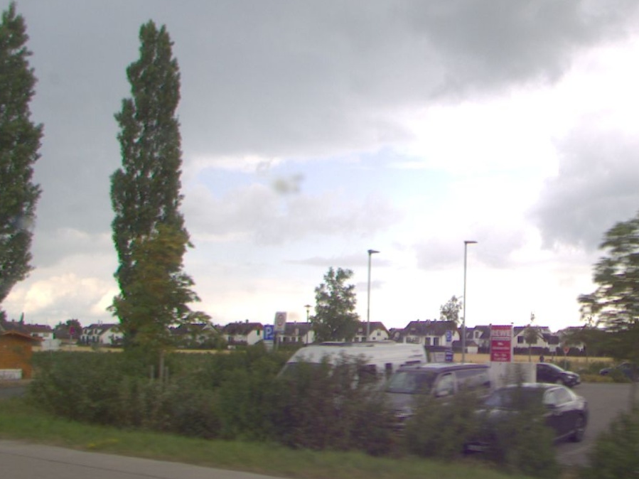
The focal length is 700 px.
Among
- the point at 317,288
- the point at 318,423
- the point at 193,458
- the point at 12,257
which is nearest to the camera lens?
the point at 193,458

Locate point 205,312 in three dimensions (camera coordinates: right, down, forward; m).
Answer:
(-3.05, 1.98, 20.19)

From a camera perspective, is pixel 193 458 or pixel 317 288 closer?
pixel 193 458

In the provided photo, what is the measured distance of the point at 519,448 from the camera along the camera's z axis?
10.9 meters

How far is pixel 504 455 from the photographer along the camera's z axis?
12973mm

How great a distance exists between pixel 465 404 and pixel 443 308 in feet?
146

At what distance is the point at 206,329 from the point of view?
20255 millimetres

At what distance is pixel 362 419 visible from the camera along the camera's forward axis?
47.1 ft

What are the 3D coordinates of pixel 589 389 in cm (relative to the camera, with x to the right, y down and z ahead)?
(1527, 812, 3719)

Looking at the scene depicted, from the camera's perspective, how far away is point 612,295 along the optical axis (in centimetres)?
1089

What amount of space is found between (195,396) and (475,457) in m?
6.70

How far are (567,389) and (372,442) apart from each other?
2608 cm

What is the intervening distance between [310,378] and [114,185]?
82.3 ft

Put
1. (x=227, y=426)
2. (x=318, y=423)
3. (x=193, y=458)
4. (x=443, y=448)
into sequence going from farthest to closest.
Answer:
1. (x=227, y=426)
2. (x=318, y=423)
3. (x=443, y=448)
4. (x=193, y=458)

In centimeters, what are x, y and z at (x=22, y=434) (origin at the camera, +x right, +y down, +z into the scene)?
(-527, 344, 1360)

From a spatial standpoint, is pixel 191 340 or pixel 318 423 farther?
pixel 191 340

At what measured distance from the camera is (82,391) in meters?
17.6

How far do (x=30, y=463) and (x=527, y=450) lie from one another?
7406 millimetres

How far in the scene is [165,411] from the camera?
17542 millimetres

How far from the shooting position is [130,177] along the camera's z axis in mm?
37267

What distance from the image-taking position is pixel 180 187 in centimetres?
3741

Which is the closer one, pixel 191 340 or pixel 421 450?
pixel 421 450

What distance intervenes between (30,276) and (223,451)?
958 inches
